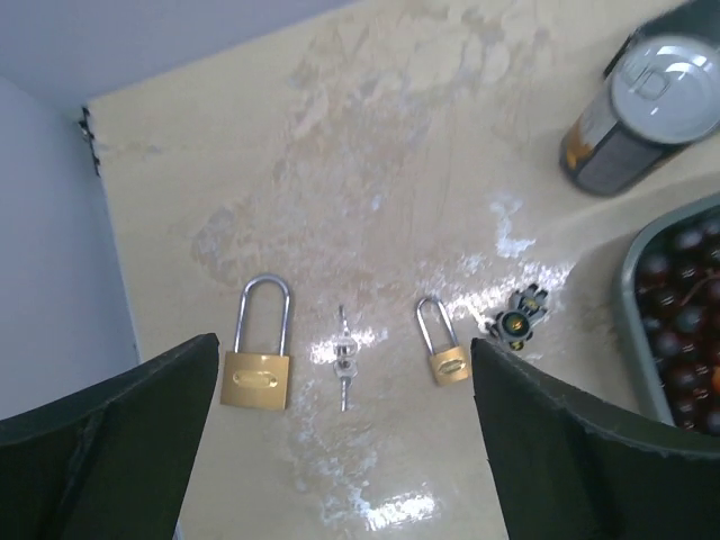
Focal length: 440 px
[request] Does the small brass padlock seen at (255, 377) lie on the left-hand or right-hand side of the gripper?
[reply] left
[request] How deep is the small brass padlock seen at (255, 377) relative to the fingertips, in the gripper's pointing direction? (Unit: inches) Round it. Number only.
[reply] 4
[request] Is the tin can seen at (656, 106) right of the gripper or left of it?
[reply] right
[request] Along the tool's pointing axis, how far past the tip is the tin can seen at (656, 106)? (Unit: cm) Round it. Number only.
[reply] 18
